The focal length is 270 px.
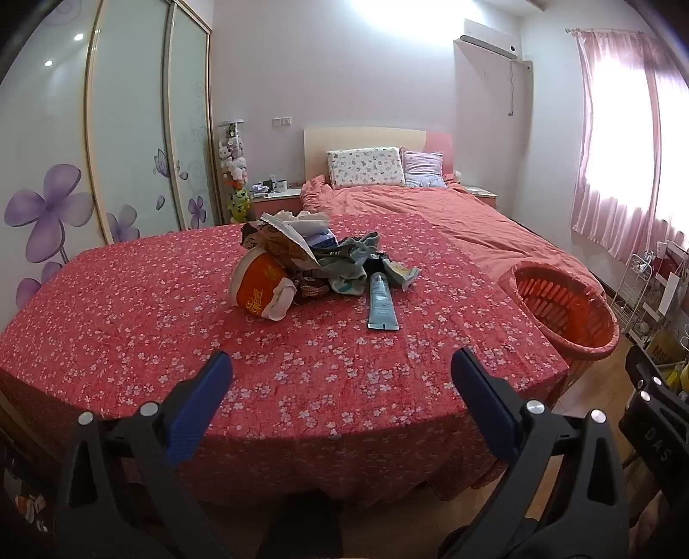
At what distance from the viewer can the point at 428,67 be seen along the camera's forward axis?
70.95 inches

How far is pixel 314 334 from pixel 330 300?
0.068 m

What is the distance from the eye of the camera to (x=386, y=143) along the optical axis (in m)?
2.098

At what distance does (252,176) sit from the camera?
214.9cm

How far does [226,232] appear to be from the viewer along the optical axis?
572mm

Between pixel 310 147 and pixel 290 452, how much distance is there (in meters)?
2.269

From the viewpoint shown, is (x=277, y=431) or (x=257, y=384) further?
(x=257, y=384)

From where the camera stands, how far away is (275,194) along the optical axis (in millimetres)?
2017

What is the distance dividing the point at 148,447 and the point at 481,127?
3065 mm

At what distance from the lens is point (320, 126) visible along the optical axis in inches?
79.52

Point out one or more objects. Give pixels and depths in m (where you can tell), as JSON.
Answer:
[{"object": "wardrobe", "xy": [129, 129]}, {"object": "orange noodle cup", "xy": [259, 286], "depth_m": 0.301}, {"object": "slotted basket", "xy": [564, 310], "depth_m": 0.419}, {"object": "blue-grey tube", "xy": [381, 303], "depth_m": 0.313}, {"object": "red flowered cloth", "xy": [129, 310], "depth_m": 0.309}]

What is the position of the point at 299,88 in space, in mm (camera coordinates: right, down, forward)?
(-381, -1664, 1813)

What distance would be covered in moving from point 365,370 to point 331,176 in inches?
78.37

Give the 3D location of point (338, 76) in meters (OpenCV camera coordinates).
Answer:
(-0.044, -1.785, 1.799)

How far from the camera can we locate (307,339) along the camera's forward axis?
279 mm

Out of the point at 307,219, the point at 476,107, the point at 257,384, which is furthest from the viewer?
the point at 476,107

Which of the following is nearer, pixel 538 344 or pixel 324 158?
pixel 538 344

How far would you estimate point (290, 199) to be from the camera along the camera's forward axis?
1986 millimetres
